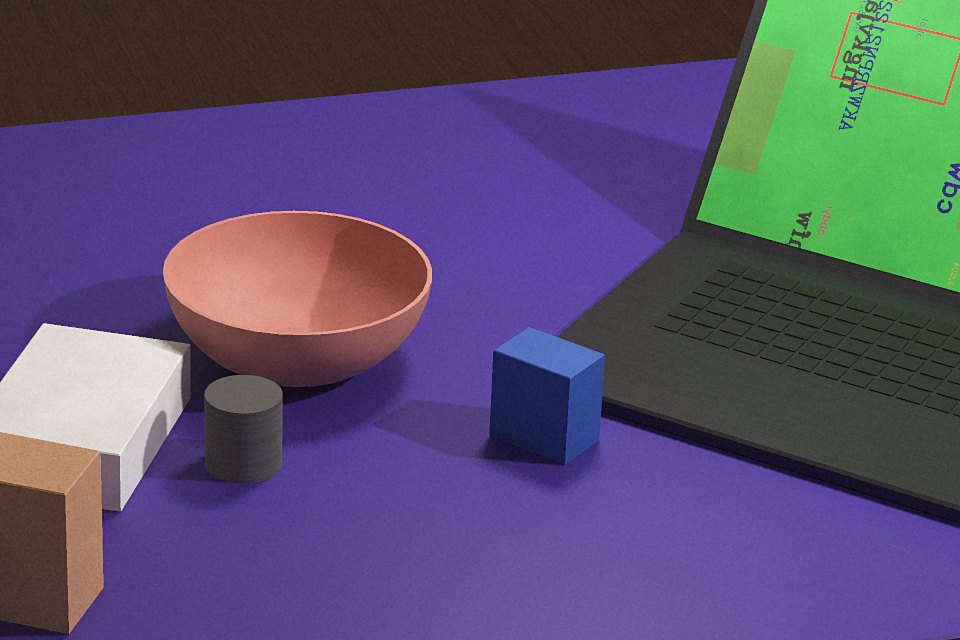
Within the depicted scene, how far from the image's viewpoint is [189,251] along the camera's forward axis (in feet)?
6.64

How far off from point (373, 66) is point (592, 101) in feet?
6.86

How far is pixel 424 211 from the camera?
2.21 metres

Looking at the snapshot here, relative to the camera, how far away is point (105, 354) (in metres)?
1.93

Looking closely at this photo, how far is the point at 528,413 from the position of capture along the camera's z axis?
191.5 cm

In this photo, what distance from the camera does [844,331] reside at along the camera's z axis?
2.05 meters

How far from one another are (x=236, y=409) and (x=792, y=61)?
525 millimetres

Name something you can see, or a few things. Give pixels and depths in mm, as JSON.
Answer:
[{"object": "box", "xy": [98, 398], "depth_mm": 1884}, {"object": "block", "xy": [546, 395], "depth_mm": 1901}]

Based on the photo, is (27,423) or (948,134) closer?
(27,423)

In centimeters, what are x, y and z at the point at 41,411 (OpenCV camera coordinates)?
(-26.1, 5.4, 186.8)

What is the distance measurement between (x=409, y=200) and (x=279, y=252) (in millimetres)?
185

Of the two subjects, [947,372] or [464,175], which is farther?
[464,175]

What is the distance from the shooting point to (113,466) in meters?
1.83

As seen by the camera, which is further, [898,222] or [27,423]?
[898,222]

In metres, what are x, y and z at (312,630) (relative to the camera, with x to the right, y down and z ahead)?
(-0.093, 0.173, 1.746)

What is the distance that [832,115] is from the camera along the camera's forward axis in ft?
7.05

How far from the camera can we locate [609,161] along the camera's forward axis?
229.8cm

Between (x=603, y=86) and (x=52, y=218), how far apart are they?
470 millimetres
